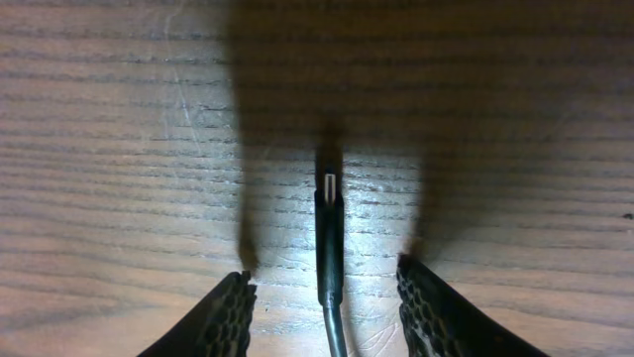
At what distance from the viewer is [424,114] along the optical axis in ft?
0.224

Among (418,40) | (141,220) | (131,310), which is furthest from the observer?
(131,310)

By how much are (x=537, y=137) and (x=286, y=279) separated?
0.077 metres

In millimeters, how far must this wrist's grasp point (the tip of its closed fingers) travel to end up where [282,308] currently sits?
22

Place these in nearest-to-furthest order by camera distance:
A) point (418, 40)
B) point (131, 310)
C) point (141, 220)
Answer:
point (418, 40) → point (141, 220) → point (131, 310)

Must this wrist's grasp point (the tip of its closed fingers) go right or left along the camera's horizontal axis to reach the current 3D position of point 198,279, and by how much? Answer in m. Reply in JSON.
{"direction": "left", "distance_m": 0.038}

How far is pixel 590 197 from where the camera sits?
0.249ft

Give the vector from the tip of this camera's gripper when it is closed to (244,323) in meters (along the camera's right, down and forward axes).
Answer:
(-0.022, 0.011, 0.005)

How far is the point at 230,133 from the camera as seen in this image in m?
0.074

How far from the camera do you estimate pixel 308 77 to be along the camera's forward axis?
6.6 centimetres

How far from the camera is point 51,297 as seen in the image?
0.389 feet

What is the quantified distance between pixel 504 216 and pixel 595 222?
2.2 cm

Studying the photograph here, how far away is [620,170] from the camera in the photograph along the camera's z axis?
2.81 inches

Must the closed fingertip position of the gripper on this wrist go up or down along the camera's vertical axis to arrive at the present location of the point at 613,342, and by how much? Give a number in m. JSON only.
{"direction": "down", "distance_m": 0.020}

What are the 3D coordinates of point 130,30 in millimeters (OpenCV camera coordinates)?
(-36, -29, 63)

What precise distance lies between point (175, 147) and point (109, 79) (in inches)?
0.77

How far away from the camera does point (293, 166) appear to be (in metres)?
0.078

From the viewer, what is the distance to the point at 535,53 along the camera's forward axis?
0.060 meters

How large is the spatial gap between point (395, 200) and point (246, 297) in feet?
0.186

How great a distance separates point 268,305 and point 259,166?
57 mm

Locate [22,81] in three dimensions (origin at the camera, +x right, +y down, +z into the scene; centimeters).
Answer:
(-6.5, -2.1, 7.1)

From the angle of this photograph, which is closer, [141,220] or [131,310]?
[141,220]

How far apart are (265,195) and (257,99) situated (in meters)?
0.026

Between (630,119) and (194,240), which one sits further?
(194,240)

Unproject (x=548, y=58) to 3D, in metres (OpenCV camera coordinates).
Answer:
(0.044, -0.022, 0.060)

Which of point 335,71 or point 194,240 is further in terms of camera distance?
point 194,240

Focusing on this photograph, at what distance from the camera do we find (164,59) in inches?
2.59
